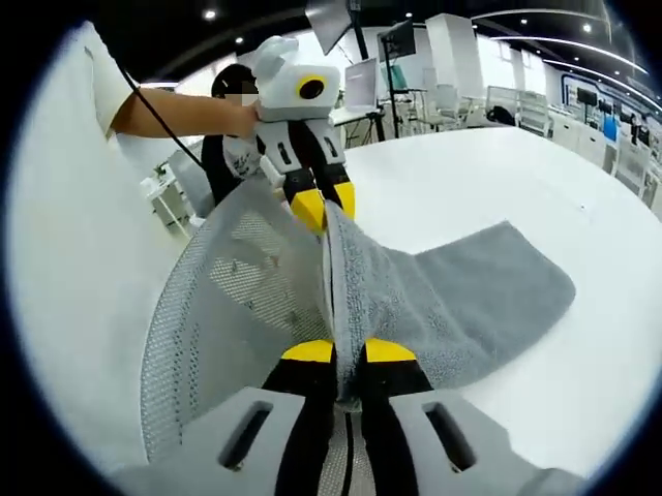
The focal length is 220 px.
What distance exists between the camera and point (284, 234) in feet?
0.976

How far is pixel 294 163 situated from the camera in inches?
7.06

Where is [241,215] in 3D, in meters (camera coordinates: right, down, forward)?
(-0.125, -0.035, 0.255)

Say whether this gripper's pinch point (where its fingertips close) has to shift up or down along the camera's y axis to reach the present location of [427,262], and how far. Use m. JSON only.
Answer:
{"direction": "up", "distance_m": 0.029}

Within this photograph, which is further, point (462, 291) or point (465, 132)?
point (465, 132)

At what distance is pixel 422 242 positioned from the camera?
336mm

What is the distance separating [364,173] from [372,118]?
0.393 metres

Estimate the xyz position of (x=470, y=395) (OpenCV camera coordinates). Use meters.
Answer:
(0.130, 0.153, 0.151)

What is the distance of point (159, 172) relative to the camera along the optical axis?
2460mm

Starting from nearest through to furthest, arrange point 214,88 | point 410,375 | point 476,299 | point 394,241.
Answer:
point 410,375, point 476,299, point 394,241, point 214,88

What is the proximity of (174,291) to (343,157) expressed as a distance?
20.2cm

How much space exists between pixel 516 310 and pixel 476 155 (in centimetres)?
58.4

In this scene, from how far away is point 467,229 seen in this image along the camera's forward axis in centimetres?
33.2

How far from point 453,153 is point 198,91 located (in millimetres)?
4491

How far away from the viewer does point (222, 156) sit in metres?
0.774

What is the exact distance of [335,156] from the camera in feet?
0.670

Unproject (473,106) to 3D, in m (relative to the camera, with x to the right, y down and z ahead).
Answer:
(2.046, -2.107, 2.435)

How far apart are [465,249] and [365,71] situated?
0.904 metres

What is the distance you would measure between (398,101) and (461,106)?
159.2cm

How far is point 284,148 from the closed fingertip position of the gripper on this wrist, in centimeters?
16.3

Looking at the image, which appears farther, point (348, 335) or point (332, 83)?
point (332, 83)

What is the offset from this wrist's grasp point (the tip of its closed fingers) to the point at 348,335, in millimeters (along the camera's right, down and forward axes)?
(-8, -10, -27)

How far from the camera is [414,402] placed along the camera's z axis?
52 mm

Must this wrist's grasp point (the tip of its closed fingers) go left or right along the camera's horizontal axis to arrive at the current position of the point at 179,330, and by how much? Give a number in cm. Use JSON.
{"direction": "left", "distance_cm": 13.9}

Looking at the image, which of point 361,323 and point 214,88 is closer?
point 361,323

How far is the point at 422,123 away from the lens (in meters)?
2.684

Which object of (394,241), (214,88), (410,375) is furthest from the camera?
(214,88)
